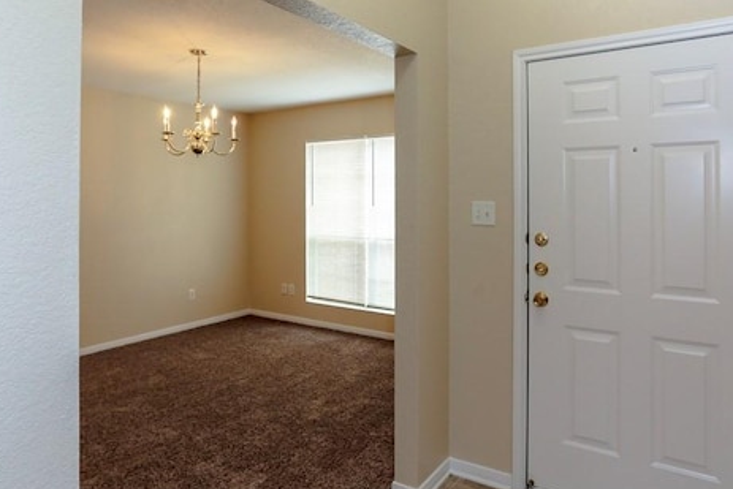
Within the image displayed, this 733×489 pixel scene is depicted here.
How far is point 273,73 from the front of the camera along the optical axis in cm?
416

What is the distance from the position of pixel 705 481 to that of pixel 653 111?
4.86 ft

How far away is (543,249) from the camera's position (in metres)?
2.29

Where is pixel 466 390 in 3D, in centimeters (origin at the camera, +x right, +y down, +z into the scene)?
(49, 72, 252)

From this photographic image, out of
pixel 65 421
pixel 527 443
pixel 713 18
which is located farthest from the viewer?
pixel 527 443

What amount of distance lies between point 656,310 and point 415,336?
100cm

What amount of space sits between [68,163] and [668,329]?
2.18 metres

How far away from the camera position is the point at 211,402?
3.50 meters

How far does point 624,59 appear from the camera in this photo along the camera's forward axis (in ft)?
6.81

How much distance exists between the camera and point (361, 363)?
4.41m

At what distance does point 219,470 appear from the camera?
2598 mm

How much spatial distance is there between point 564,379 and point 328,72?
302cm

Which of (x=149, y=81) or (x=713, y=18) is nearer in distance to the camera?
(x=713, y=18)

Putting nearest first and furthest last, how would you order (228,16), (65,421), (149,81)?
(65,421) < (228,16) < (149,81)

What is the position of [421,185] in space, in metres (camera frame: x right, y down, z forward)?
(0.25, -0.27, 2.29)

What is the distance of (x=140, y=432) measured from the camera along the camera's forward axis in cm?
303

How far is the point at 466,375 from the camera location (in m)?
2.52

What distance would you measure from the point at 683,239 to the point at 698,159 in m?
0.32

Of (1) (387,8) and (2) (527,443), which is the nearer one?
(1) (387,8)

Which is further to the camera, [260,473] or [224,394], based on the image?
[224,394]

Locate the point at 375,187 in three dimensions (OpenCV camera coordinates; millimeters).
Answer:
(94, -603, 5225)

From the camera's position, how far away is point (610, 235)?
215 centimetres

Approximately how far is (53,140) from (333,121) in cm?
456
